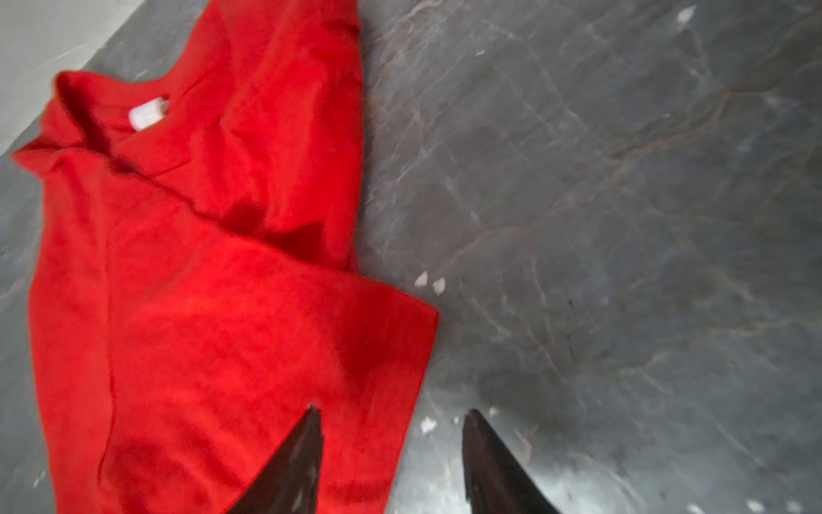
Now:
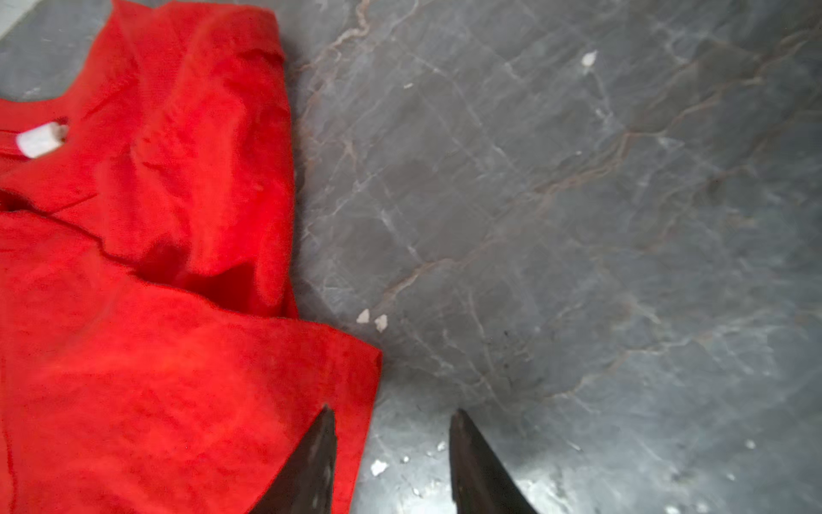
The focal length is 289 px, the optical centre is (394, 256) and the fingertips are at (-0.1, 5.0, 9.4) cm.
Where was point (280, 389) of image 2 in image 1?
[342, 338]
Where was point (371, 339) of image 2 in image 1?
[428, 301]
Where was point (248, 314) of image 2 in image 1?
[318, 265]
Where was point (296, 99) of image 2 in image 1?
[368, 71]
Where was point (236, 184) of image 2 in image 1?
[312, 148]
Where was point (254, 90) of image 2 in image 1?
[335, 58]
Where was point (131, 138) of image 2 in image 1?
[222, 109]
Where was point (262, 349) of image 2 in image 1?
[328, 299]
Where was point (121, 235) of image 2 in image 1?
[208, 195]
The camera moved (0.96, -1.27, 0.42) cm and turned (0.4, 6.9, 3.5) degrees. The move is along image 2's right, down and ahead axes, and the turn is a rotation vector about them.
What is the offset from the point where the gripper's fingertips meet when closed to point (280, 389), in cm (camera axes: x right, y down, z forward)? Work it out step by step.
Same point in image 1: (342, 338)
Lens distortion: small
With the camera's turn undone = (342, 338) rotated by (-0.4, -6.9, -3.5) degrees = (310, 347)
Parallax in y = 347 - 389 = -42 px
Pixels from centre = 347 - 256 = 91 px
Depth = (focal length * move down - pixels from centre * move ahead) / parallax = (289 * (-1.27) - 91 * 0.42) / (-42) = (-367.03 - 38.22) / (-42) = -405.25 / (-42) = 9.6 cm
Right of the camera: about -3.8 cm
Down from the camera: about 4.2 cm
Offset = (right, down, depth) - fingertips = (-3.8, 4.2, 9.6) - (-0.1, 5.0, 9.4) = (-3.7, -0.8, 0.2) cm
Between the fingers? maybe
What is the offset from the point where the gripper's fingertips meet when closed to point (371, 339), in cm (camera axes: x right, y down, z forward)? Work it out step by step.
Same point in image 1: (428, 301)
Lens distortion: small
With the camera's turn undone = (428, 301) rotated by (-0.4, -6.9, -3.5) degrees = (396, 302)
Parallax in y = 302 - 339 = -37 px
Pixels from centre = 302 - 256 = 46 px
Depth = (focal length * move down - pixels from centre * move ahead) / parallax = (289 * (-1.27) - 46 * 0.42) / (-37) = (-367.03 - 19.32) / (-37) = -386.35 / (-37) = 10.4 cm
Right of the camera: about -0.8 cm
Down from the camera: about 2.8 cm
Offset = (right, down, depth) - fingertips = (-0.8, 2.8, 10.4) - (-0.1, 5.0, 9.4) = (-0.7, -2.2, 1.0) cm
Between the fingers? no
